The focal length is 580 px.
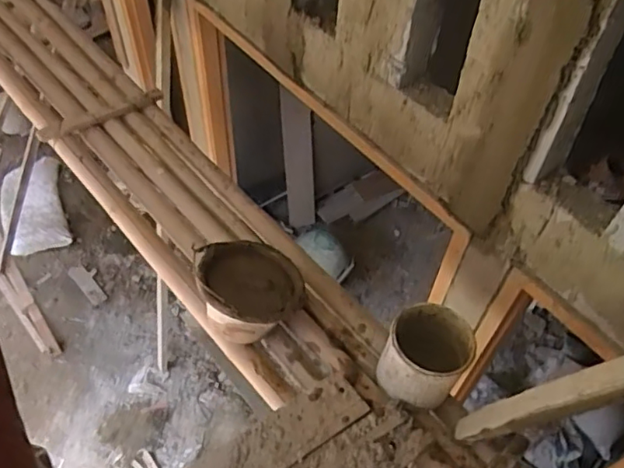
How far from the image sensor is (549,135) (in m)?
1.17

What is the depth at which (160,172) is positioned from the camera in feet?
6.26

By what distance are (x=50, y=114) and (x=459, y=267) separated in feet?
4.88

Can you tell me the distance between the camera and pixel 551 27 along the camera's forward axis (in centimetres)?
107.5

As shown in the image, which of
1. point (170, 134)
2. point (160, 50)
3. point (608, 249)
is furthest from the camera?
point (160, 50)

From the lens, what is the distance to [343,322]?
1.57 meters

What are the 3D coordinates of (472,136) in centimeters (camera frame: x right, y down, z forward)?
(35.8, -21.7, 135.4)

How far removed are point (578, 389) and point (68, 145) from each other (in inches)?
65.20

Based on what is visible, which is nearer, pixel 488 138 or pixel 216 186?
pixel 488 138

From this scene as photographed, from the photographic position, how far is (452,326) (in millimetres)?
1403

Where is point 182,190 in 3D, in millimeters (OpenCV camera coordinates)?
(-419, -137, 1871)

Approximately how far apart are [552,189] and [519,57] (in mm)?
296

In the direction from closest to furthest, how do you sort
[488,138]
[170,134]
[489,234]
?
[488,138]
[489,234]
[170,134]

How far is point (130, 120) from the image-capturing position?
2.08 m

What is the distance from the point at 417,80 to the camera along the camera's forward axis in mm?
1491

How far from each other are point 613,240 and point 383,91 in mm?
658

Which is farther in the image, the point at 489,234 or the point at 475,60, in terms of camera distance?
the point at 489,234

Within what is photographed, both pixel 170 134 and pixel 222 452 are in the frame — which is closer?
pixel 222 452

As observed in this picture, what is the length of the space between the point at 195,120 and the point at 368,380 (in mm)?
1628

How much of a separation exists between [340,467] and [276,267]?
50.4 cm

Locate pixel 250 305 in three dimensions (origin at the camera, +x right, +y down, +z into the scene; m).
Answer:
(-0.143, 0.167, 1.335)

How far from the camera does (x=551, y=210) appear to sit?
1271mm

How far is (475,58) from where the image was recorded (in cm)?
123.1
